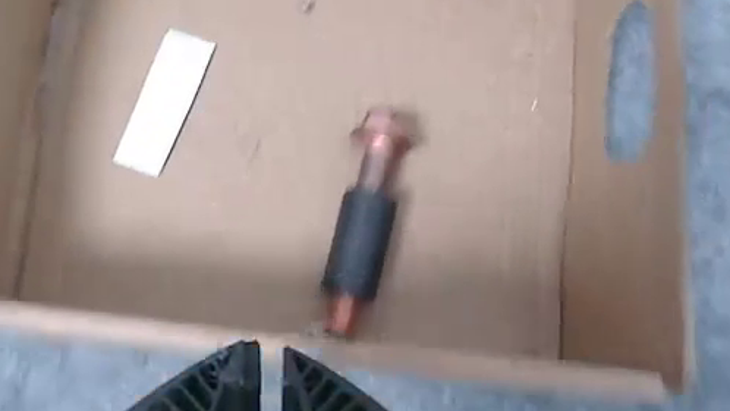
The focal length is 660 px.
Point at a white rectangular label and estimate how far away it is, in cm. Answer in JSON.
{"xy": [166, 122], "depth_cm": 23.1}
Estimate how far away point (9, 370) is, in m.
0.220
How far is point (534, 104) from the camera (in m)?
0.232
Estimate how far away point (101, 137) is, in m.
0.231
